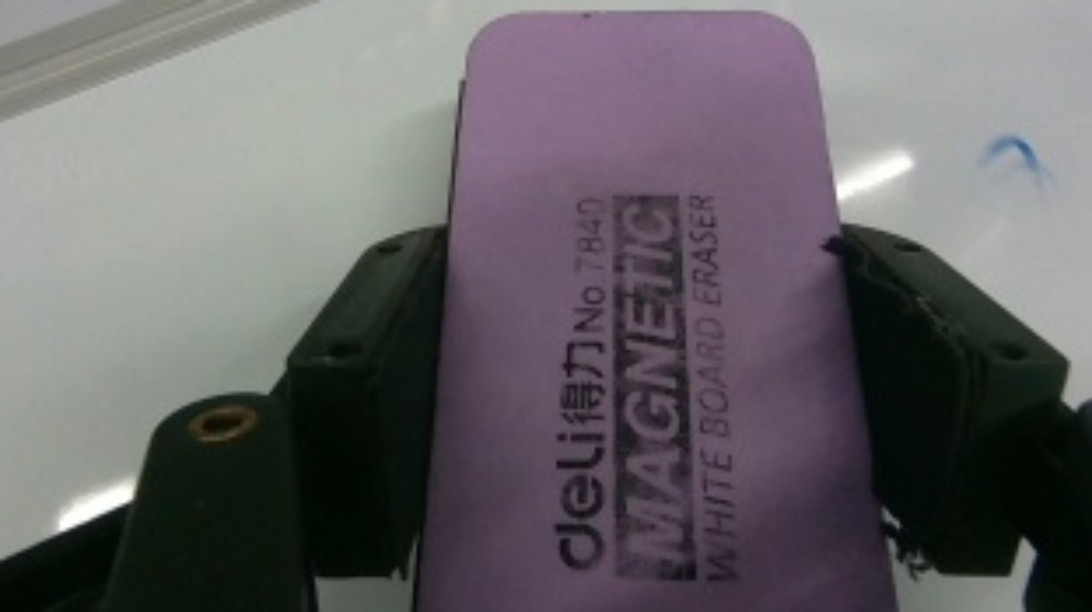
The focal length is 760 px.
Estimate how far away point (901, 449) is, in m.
0.07
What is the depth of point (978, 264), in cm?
12.4
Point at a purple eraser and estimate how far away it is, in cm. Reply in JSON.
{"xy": [652, 529], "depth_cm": 7.5}
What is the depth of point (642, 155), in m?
0.09
